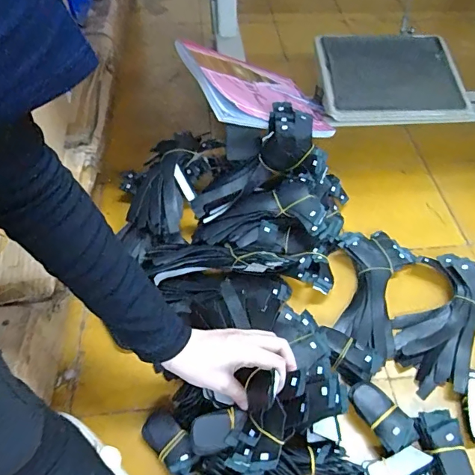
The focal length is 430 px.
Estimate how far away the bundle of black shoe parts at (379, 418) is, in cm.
51.3
